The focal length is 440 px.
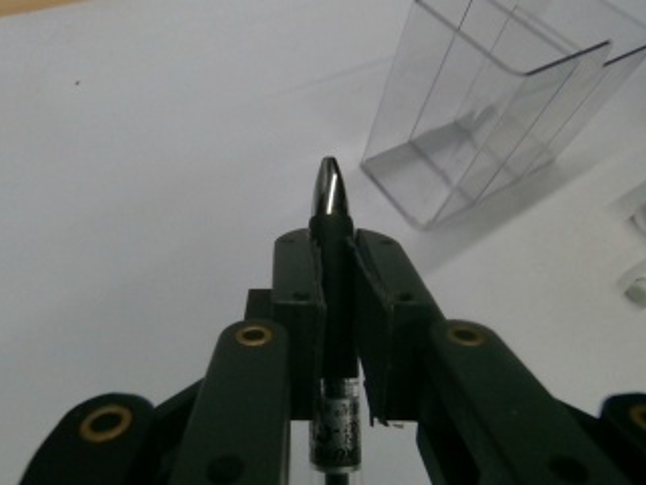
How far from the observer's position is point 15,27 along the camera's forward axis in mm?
281

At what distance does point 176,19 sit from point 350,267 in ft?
0.99

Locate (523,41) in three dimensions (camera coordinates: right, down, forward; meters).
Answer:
(0.106, -0.107, 0.240)

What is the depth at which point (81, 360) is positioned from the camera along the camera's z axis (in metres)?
0.17

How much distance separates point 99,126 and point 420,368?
0.24m

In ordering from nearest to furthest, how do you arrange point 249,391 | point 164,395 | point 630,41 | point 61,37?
point 249,391 < point 164,395 < point 630,41 < point 61,37

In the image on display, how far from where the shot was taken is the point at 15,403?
16.0 cm

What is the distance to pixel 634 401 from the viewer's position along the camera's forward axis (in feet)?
0.20

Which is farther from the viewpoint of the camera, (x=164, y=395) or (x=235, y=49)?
(x=235, y=49)

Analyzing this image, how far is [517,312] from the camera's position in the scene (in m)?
0.23

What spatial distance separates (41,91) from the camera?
25.2 centimetres

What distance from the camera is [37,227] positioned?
0.668ft

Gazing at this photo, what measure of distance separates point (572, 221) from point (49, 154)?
0.30 metres

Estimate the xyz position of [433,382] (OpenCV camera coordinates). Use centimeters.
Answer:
(1.7, 2.2, 7.0)

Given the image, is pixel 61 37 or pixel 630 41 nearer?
pixel 630 41

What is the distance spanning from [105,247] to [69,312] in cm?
3.6

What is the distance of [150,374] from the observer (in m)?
0.18
